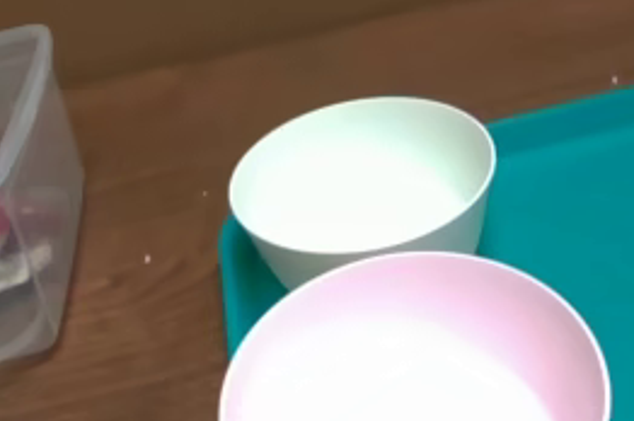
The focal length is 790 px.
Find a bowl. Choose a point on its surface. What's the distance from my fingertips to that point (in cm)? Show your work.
Where the fingertips would meet: pixel (276, 418), depth: about 9.5 cm
Bowl: pixel (417, 381), depth: about 28.5 cm
Forward = object depth - fingertip depth = 28.5 - 9.5 = 19.0 cm
Right of the fingertips: about 4.9 cm
Down from the fingertips: about 5.3 cm
Total distance = sqrt(forward^2 + right^2 + down^2) = sqrt(19.0^2 + 4.9^2 + 5.3^2) = 20.3 cm
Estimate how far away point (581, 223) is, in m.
0.361
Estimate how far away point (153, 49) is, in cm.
62.5
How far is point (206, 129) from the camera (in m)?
0.518
